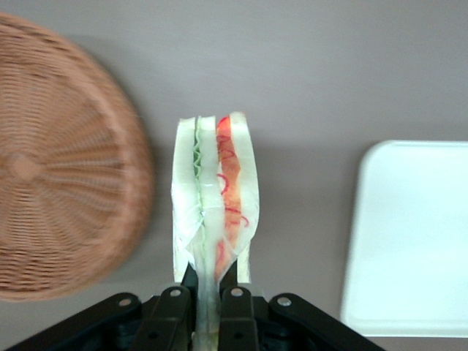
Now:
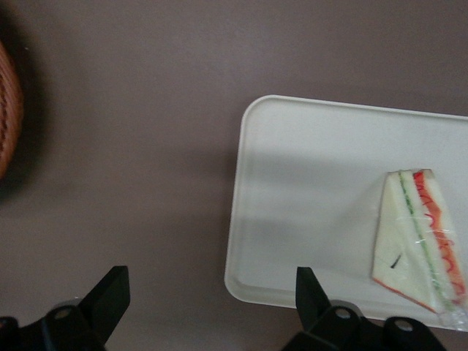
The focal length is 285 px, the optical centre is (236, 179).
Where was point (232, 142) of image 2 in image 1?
[348, 185]
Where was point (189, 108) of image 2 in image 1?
[306, 158]
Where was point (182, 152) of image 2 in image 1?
[298, 200]
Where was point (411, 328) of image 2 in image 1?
on the gripper
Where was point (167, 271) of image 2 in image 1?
hidden
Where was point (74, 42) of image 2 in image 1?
[189, 105]
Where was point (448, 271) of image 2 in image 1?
out of view
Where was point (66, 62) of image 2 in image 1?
hidden
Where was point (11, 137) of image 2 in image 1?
[144, 211]
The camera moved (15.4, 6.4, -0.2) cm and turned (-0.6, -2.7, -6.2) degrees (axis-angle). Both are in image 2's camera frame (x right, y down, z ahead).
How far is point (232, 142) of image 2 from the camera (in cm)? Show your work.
In image 1: (348, 185)
Lens distortion: small
With the camera's turn undone = (348, 185) rotated by (0.6, 2.7, 6.2) degrees = (363, 195)
Shift in x = 363 - 232 = 131 px
Pixels from centre = 363 - 236 = 127 px
Depth = (focal length * move right - pixels from centre * move ahead) / shift = (285 * 15.4 - 127 * (-0.2)) / 131 = (4389 - (-25.4)) / 131 = 4414.4 / 131 = 33.7 cm
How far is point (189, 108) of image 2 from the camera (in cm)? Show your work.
In image 1: (306, 158)
Lens distortion: small
With the camera's turn undone = (306, 158) rotated by (0.6, 2.7, 6.2) degrees = (323, 163)
Shift in x = 323 - 189 = 134 px
Pixels from centre = 323 - 236 = 87 px
Depth = (focal length * move right - pixels from centre * move ahead) / shift = (285 * 15.4 - 87 * (-0.2)) / 134 = (4389 - (-17.4)) / 134 = 4406.4 / 134 = 32.9 cm
